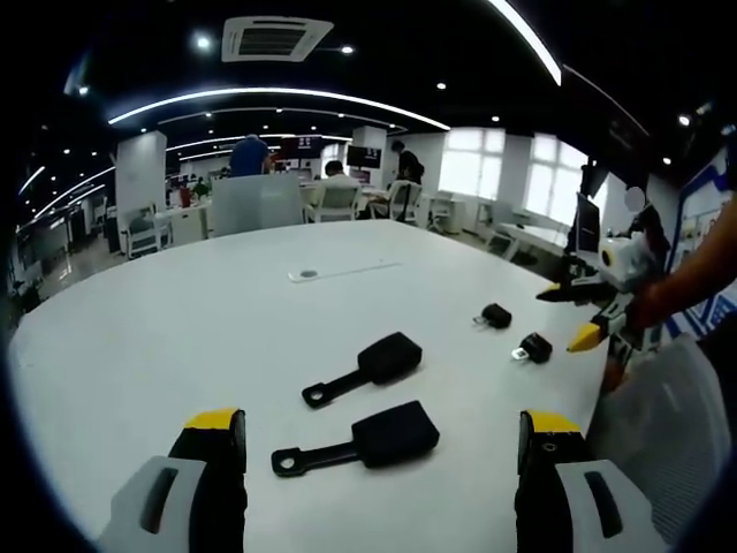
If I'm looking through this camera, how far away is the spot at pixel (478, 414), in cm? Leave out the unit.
24.1
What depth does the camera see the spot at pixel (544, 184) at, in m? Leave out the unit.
3.269
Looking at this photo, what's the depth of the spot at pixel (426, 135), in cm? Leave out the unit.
492.8
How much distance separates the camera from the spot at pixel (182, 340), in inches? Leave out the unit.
11.4
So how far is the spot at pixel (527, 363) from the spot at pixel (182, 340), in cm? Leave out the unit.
54.6
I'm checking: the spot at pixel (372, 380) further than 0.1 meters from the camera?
yes
